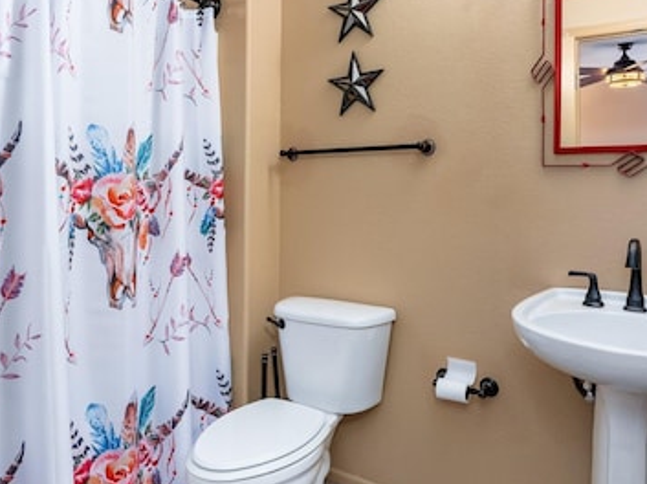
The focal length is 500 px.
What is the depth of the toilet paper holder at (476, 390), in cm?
164.4
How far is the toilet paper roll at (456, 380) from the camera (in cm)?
169.1
